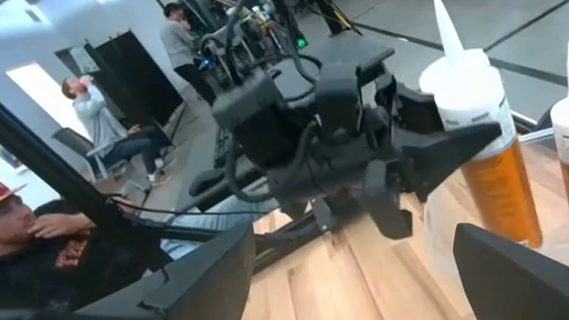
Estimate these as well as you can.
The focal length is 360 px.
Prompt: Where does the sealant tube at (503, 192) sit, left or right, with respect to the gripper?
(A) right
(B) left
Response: (A)

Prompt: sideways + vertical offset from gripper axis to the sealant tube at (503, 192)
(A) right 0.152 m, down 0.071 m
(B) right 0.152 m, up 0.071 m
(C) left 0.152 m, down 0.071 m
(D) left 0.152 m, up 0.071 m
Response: (A)

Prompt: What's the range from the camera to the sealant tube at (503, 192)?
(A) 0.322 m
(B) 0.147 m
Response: (A)

